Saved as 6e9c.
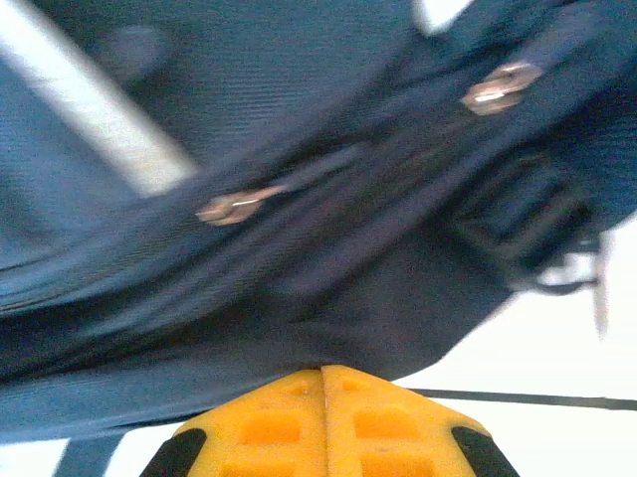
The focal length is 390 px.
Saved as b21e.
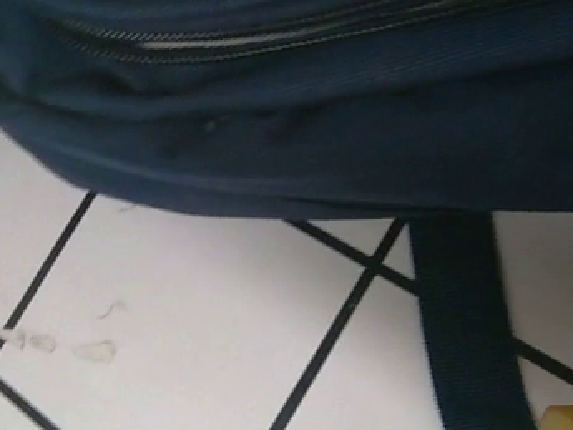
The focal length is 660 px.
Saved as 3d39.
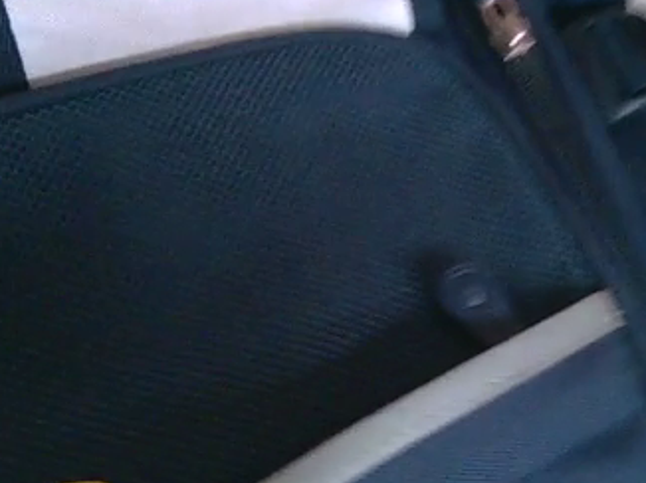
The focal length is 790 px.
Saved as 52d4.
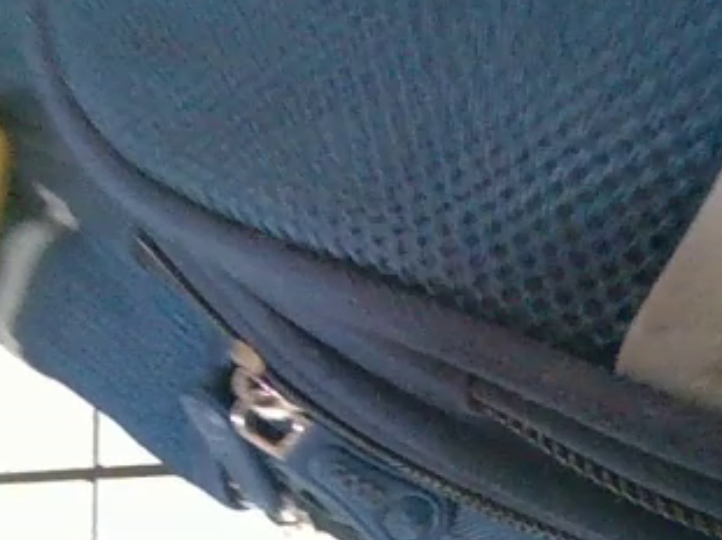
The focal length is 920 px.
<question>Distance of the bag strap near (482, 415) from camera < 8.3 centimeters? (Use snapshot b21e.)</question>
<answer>No</answer>
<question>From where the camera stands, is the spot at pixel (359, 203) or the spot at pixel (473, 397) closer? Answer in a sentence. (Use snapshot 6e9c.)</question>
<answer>It looks like the spot at pixel (359, 203) is nearer.</answer>
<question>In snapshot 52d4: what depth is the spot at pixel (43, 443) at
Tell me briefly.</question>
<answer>27.2 centimeters.</answer>
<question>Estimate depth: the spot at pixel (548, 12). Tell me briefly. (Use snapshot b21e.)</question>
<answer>Close to 11.6 centimeters.</answer>
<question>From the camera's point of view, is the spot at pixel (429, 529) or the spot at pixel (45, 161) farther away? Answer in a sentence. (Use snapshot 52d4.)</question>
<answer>It's the spot at pixel (45, 161).</answer>
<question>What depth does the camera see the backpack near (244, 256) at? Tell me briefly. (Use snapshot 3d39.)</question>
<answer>17.1 centimeters, roughly.</answer>
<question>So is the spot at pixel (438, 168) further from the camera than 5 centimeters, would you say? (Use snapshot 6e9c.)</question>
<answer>Yes</answer>
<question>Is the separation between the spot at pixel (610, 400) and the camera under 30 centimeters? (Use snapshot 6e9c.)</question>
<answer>Yes</answer>
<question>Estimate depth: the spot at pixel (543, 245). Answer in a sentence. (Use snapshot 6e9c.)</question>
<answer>I'd estimate 11.0 centimeters.</answer>
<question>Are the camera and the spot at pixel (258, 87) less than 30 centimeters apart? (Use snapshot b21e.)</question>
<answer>Yes</answer>
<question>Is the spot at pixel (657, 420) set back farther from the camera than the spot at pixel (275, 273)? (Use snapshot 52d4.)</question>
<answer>No</answer>
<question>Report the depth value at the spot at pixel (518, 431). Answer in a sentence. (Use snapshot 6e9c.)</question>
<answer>The spot at pixel (518, 431) sits about 14.4 centimeters away.</answer>
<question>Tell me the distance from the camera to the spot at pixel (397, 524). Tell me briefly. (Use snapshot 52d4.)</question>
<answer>Maybe 13.4 centimeters.</answer>
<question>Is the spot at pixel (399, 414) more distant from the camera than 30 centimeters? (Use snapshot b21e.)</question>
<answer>No</answer>
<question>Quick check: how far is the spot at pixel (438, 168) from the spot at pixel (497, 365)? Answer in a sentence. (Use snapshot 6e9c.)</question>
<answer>My estimate is 8.4 centimeters.</answer>
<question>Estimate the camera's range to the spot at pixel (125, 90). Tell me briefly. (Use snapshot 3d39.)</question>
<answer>Somewhere near 17.9 centimeters.</answer>
